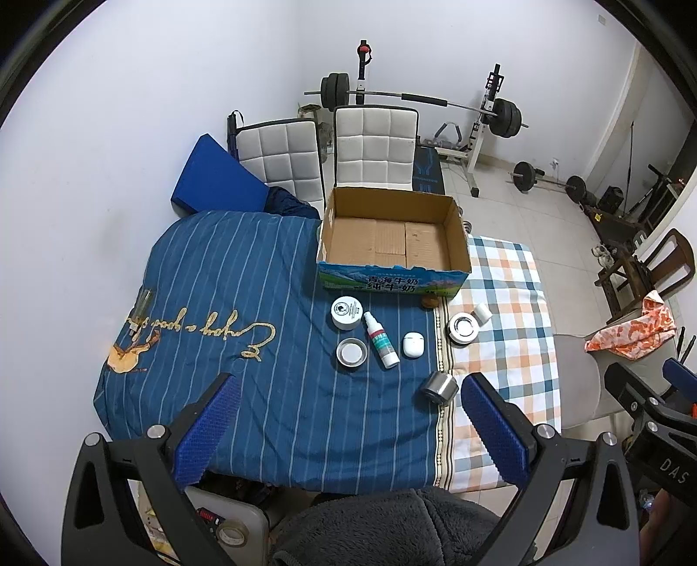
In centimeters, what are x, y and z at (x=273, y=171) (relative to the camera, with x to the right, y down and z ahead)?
(-34.4, -55.5, 107.6)

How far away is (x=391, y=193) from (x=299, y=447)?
2.052ft

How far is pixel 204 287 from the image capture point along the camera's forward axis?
2.013 feet

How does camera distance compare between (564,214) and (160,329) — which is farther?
(564,214)

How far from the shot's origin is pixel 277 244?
687mm

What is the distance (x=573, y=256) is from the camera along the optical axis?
5.276 feet

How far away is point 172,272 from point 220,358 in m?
0.292

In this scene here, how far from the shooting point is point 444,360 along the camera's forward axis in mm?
541

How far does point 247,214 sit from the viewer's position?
2.412ft

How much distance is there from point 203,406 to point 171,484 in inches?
1.55

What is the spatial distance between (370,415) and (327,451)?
11.1 cm

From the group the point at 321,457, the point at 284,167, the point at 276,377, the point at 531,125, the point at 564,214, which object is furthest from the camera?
the point at 564,214

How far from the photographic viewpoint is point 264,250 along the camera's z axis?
0.676 meters

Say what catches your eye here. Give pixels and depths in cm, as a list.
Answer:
- round tin (463, 328): 56.0 cm
- spray bottle (382, 339): 54.2 cm
- white earbud case (413, 345): 54.7 cm
- white jar (346, 311): 56.5 cm
- blue cushion (215, 178): 81.0 cm
- small white bottle (482, 312): 57.1 cm

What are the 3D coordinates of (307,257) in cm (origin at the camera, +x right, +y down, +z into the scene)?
(-10.8, -9.8, 67.0)

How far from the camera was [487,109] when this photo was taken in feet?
4.711

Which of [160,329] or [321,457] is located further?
[160,329]

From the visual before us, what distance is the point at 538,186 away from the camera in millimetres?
2046
